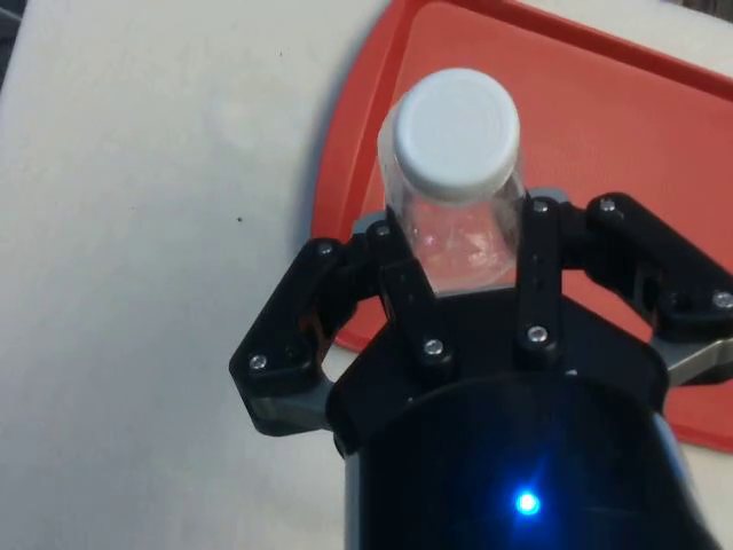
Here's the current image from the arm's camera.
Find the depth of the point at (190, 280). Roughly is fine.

About 461 mm.

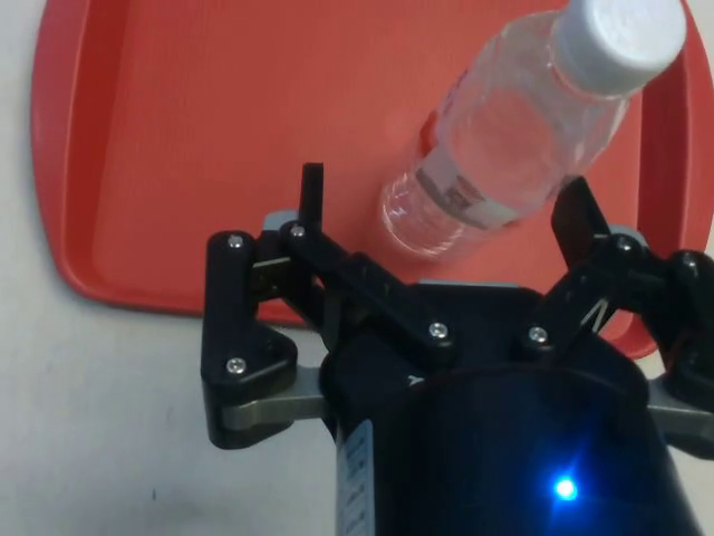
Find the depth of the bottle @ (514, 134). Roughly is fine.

About 215 mm.

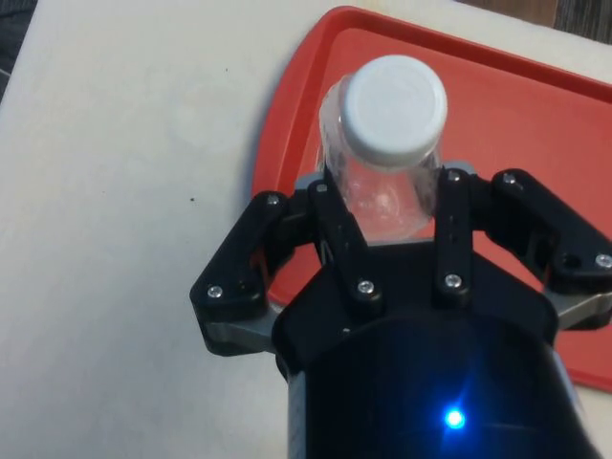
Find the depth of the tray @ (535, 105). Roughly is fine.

About 512 mm.

